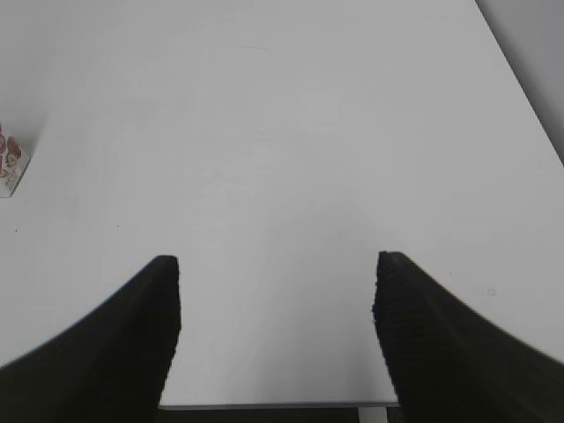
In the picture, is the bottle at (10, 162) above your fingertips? Yes.
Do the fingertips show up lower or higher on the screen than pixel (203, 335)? Higher.
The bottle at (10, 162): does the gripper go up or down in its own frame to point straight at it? Down.
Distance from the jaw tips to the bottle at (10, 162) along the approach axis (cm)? About 30.5 centimetres.
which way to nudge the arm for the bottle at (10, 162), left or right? Left.
